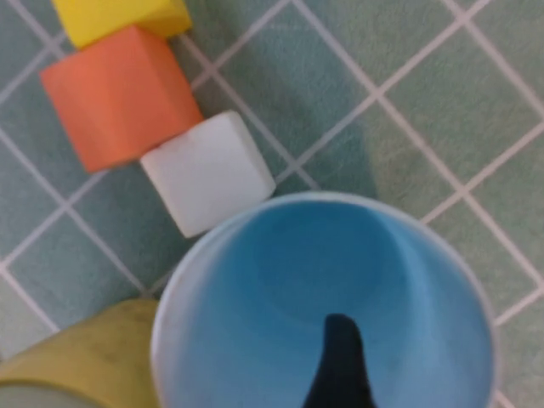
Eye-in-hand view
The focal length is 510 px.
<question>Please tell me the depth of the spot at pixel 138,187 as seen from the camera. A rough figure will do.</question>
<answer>19 centimetres</answer>
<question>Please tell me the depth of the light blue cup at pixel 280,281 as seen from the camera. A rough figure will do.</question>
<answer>19 centimetres</answer>
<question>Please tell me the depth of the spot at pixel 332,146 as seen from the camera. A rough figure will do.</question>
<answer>18 centimetres</answer>
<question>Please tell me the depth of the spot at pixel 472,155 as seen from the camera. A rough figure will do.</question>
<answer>18 centimetres</answer>
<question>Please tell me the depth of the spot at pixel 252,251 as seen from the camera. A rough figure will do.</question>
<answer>19 centimetres</answer>
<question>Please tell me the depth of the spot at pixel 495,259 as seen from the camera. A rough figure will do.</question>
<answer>18 centimetres</answer>
